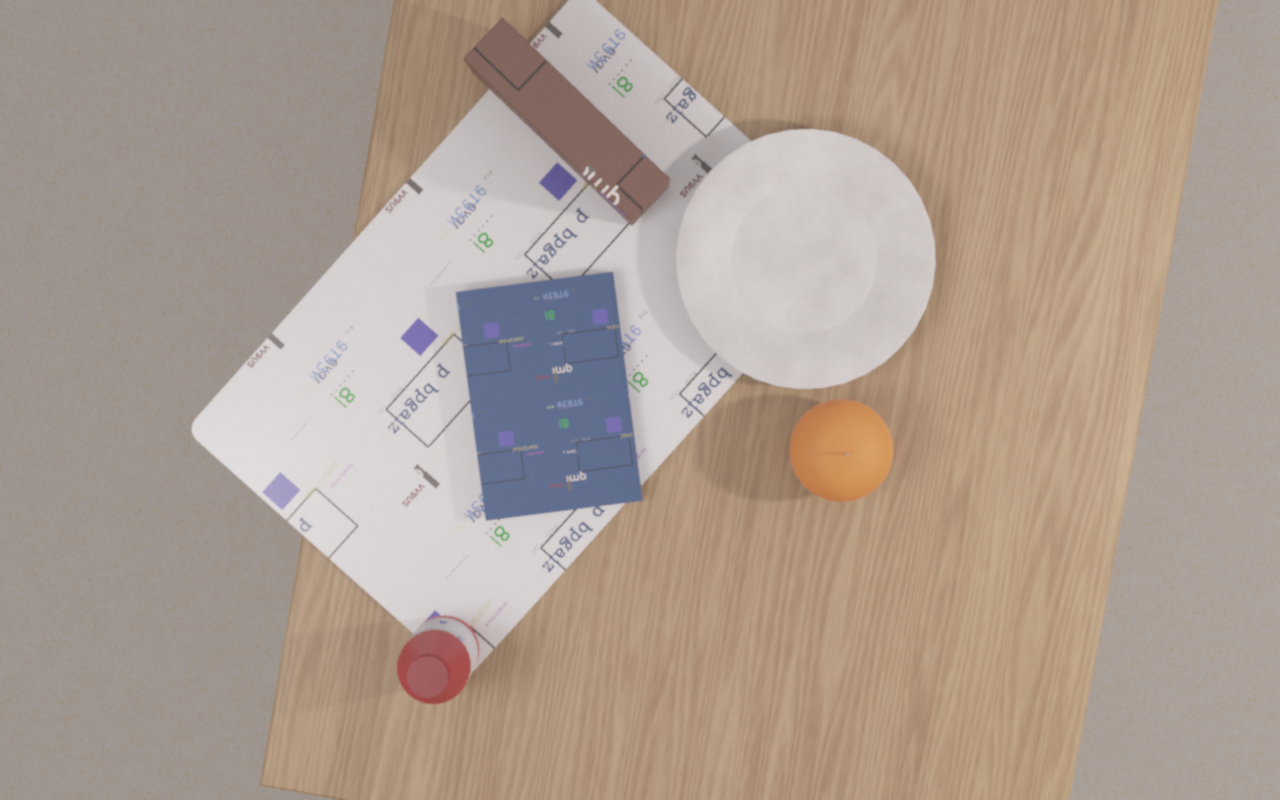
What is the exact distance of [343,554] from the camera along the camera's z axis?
1.58 metres

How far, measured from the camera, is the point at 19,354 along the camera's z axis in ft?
7.28

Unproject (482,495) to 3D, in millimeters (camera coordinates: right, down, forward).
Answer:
(-122, 74, 1563)

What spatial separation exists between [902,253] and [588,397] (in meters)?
0.27

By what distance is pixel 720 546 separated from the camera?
1.58 metres

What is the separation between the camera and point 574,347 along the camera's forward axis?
5.112 feet

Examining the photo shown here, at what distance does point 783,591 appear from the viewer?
1.58 m

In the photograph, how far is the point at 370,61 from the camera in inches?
86.77

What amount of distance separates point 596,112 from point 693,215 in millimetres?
125

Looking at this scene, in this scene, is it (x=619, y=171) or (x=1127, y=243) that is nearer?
(x=619, y=171)

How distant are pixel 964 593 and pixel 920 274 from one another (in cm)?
25.2

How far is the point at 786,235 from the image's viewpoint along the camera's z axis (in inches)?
61.62

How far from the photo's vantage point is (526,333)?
61.34 inches

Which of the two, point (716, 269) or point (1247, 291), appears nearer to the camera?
point (716, 269)

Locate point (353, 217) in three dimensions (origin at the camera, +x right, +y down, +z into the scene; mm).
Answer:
(-313, -199, 2210)

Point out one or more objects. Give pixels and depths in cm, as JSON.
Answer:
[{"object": "bottle", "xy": [438, 659], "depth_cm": 145.8}, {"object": "plate", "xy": [805, 258], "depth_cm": 156.6}]

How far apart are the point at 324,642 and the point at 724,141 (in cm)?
50.0

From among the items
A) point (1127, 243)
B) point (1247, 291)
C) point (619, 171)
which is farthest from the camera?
point (1247, 291)
